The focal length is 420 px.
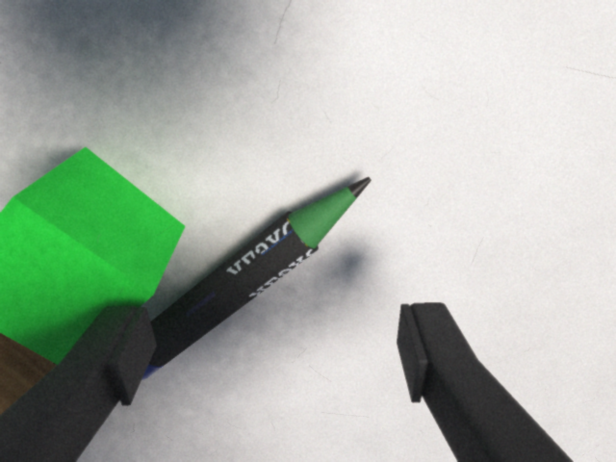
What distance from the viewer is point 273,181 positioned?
0.139 meters

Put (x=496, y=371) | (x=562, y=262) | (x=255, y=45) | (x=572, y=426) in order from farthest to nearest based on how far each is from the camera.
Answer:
(x=572, y=426)
(x=496, y=371)
(x=562, y=262)
(x=255, y=45)

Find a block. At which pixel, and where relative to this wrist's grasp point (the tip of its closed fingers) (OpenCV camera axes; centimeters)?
(78,252), offset (-4.8, -1.9, -0.7)

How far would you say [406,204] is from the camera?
14.5 centimetres

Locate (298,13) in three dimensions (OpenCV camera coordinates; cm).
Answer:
(-0.3, -6.0, 11.6)

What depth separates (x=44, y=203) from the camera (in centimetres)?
10.3

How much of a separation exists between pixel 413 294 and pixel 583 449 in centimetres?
14.3

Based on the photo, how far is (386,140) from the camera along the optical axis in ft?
0.440

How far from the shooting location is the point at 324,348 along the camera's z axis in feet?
0.575

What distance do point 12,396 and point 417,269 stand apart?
0.154m

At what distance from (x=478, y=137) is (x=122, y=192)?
0.375 feet

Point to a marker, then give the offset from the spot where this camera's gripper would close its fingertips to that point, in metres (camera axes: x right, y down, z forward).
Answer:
(247, 274), offset (-0.011, -0.010, 0.027)

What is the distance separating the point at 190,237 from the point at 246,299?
3.0 centimetres

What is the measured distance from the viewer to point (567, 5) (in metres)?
0.118

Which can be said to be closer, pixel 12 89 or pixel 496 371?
pixel 12 89

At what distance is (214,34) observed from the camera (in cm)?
11.8

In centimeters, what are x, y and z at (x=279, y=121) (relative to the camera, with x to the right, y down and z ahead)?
(-0.9, -3.4, 13.0)

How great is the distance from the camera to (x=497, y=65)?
0.125 metres

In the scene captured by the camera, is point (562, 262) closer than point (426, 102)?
No
